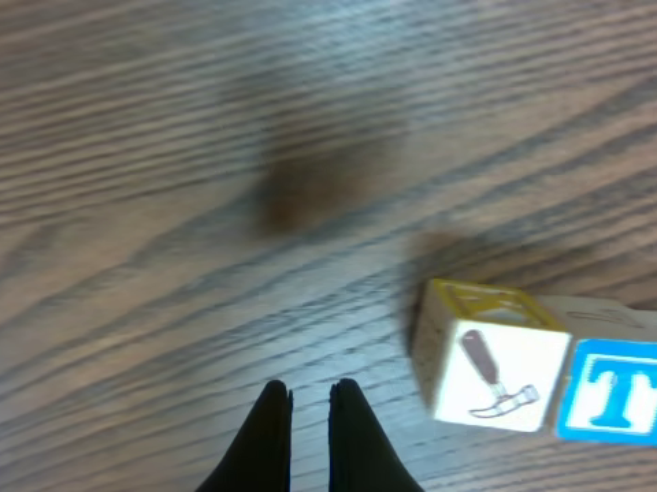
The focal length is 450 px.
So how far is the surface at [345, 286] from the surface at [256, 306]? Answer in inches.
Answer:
1.1
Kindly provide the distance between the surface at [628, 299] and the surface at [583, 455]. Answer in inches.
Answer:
2.3
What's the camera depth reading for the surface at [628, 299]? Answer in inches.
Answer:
5.6
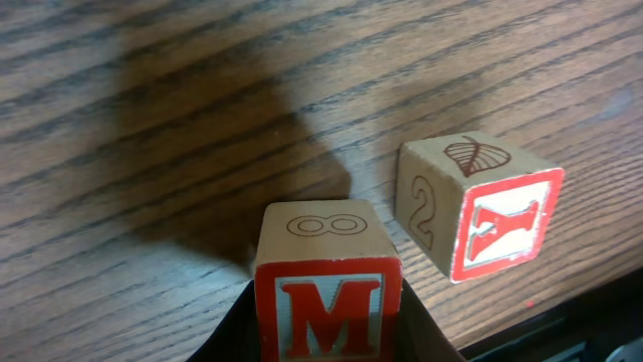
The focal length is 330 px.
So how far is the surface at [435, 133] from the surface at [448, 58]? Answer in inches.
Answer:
0.9
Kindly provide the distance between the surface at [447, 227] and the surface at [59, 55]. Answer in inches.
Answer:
3.7
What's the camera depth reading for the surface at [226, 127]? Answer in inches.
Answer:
3.2
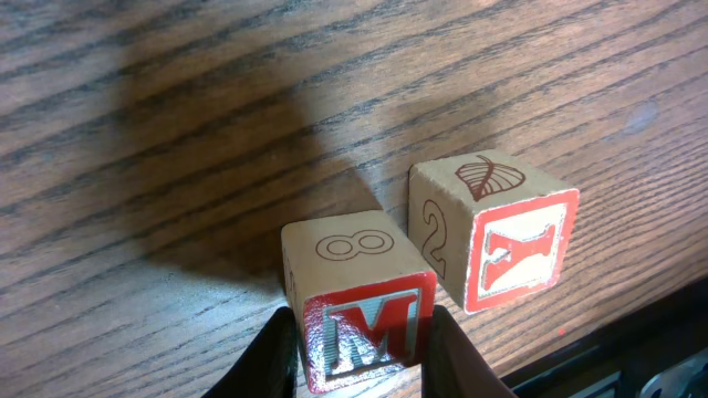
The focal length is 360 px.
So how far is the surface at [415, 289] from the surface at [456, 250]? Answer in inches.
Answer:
0.6
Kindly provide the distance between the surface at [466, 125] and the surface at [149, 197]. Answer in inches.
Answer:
3.3
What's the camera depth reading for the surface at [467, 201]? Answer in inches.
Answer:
3.2
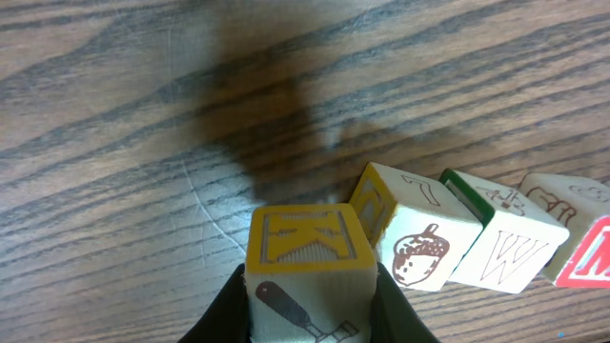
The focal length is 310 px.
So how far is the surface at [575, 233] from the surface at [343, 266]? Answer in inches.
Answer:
3.2
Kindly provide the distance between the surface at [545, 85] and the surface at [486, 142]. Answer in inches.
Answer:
1.0
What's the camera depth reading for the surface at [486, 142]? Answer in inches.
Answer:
4.4
